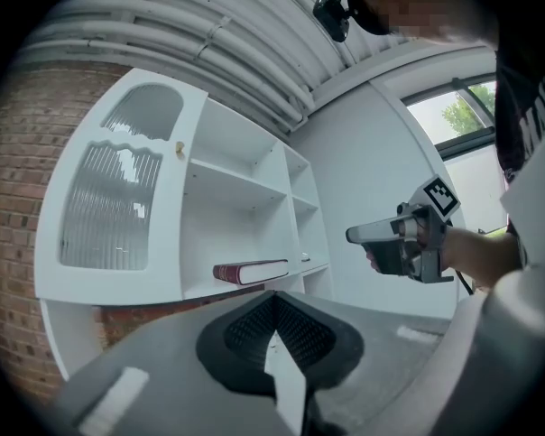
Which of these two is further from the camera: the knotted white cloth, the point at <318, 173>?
not in view
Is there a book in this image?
yes
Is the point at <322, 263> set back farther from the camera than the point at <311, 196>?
no
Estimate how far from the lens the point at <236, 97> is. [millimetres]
917
